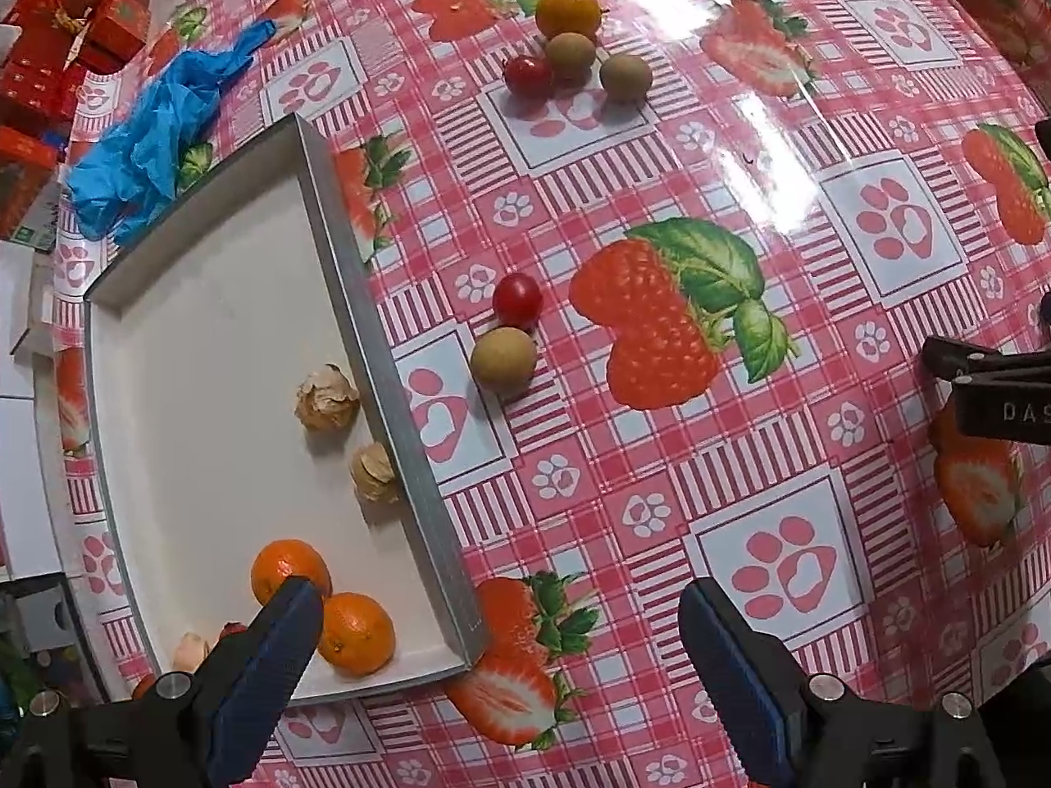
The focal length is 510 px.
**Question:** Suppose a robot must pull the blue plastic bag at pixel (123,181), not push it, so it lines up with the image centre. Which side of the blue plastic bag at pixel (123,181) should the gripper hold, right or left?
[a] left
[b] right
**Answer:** [b] right

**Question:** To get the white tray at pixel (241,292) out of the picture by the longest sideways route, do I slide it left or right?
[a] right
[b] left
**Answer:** [a] right

